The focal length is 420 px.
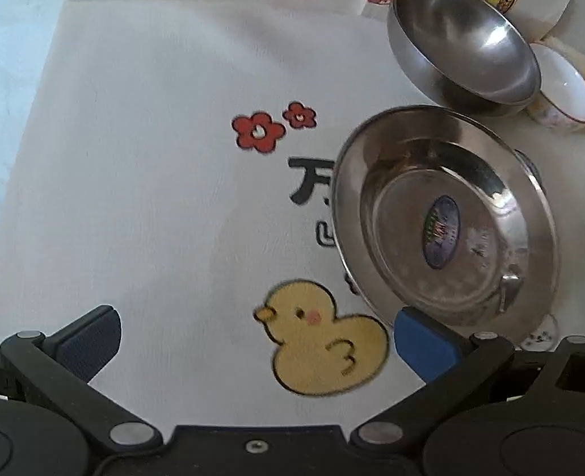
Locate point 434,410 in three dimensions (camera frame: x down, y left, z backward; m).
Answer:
(0.031, -0.025, -0.068)

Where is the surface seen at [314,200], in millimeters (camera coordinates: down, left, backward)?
(-21, -13, -243)

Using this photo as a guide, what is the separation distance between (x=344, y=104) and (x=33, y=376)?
0.826 feet

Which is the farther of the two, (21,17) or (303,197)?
(21,17)

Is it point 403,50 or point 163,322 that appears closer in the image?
point 163,322

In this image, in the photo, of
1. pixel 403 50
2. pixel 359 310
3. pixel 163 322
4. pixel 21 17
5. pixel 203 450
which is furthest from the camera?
pixel 21 17

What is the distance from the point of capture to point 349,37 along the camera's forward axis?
0.989 feet

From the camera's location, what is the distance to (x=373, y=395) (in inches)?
8.21

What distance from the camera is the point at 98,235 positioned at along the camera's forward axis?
0.209 m

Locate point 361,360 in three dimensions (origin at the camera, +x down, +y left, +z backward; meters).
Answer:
(0.064, -0.036, -0.214)

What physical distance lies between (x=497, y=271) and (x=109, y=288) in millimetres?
228

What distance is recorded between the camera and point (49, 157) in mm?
218

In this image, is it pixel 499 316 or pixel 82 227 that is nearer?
pixel 82 227

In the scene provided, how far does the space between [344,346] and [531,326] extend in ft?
0.369

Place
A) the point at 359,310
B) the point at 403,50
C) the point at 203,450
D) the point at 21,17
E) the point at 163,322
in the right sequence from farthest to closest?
the point at 21,17, the point at 403,50, the point at 359,310, the point at 163,322, the point at 203,450

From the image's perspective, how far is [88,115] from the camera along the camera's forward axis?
233mm

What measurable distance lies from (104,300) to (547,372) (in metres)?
0.192

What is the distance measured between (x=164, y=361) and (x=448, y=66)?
0.268m

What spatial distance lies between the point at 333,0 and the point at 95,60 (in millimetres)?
192

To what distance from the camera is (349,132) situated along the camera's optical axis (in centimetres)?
26.7

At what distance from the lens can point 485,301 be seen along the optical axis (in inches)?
9.35

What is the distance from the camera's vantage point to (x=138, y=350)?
7.58 inches

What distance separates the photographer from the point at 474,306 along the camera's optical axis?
0.236m
